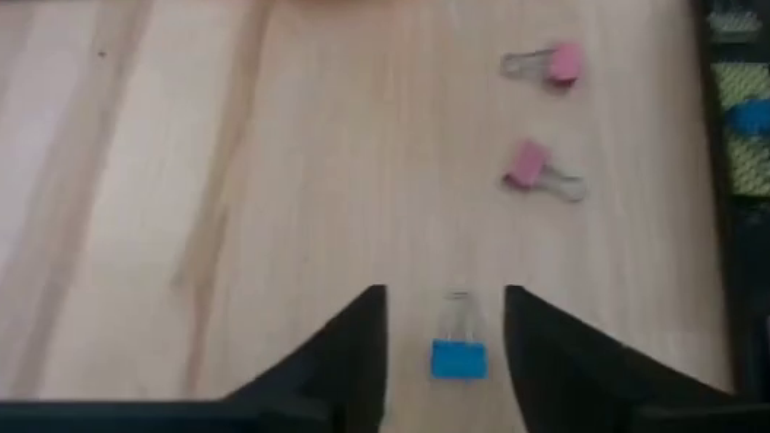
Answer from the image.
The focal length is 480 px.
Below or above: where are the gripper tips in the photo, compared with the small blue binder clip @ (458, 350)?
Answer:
above
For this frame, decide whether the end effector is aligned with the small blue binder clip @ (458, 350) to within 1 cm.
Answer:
no
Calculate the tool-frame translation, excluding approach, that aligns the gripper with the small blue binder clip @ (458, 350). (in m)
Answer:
right by 0.007 m and down by 0.025 m
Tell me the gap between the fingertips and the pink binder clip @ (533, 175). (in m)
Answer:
0.062 m
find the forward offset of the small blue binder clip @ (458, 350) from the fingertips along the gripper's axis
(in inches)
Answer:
0.7 in
